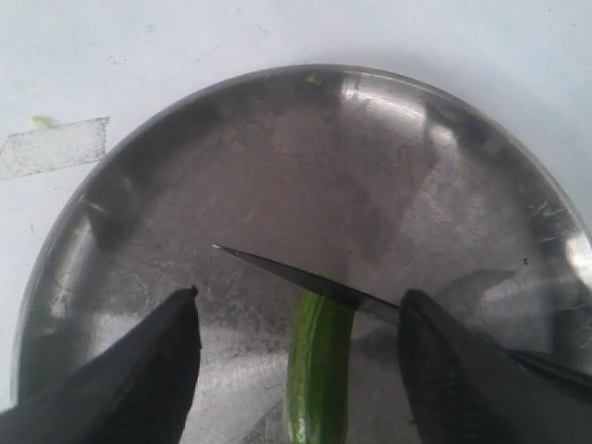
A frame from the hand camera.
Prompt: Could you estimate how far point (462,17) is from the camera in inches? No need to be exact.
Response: 10

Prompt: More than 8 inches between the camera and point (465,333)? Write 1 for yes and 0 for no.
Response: 0

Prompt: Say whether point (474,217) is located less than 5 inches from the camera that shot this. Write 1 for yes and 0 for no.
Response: 0

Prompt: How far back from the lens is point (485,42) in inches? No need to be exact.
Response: 10

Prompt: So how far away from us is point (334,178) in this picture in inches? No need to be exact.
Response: 9

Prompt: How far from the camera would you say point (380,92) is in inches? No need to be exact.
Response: 9

